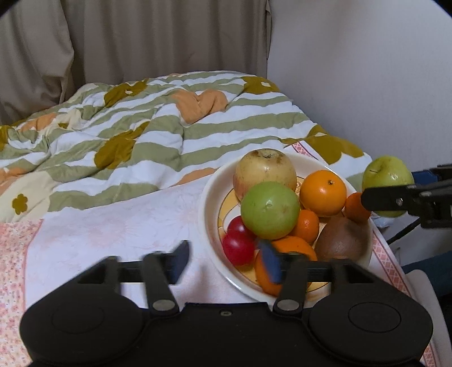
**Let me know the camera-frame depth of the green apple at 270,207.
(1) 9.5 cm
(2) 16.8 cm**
(2) 16.8 cm

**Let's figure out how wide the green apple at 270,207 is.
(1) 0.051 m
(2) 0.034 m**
(1) 0.051 m

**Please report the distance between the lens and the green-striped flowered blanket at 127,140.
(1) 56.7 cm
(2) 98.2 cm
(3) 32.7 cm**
(1) 56.7 cm

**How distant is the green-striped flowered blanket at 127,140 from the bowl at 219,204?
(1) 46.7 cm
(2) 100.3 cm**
(1) 46.7 cm

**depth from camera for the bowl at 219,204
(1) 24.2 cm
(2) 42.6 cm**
(1) 24.2 cm

